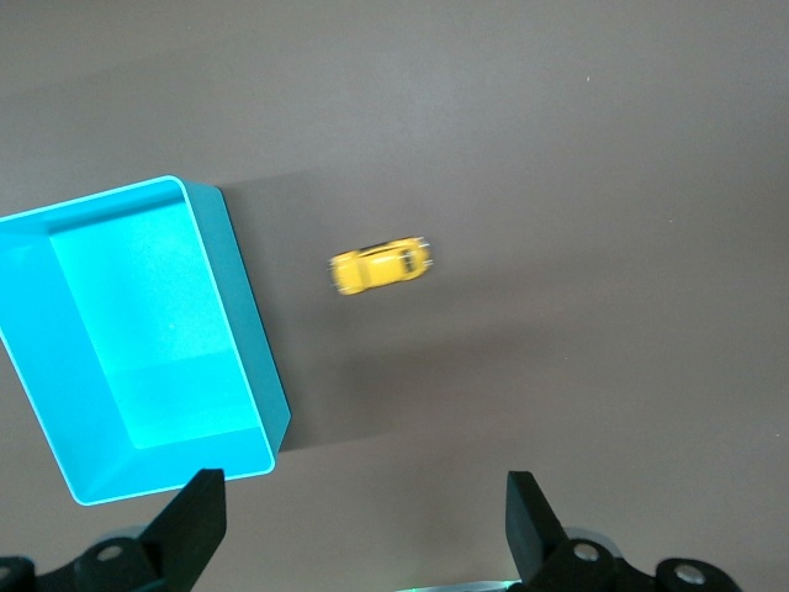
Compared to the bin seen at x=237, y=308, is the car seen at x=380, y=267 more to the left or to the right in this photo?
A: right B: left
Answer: A
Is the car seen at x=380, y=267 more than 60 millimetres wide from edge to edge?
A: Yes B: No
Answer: B
